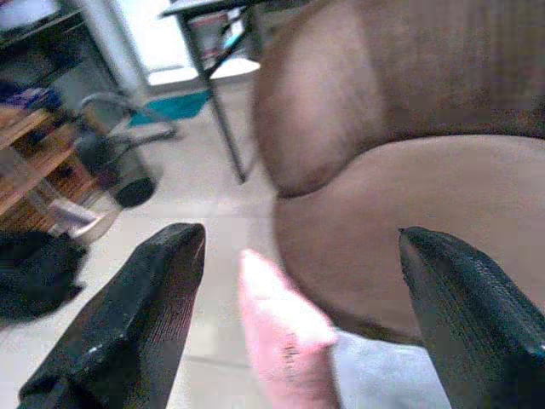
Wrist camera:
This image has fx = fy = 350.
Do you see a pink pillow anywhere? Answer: yes
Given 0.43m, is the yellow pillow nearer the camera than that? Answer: yellow pillow not found
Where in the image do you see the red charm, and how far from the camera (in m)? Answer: no red charm visible
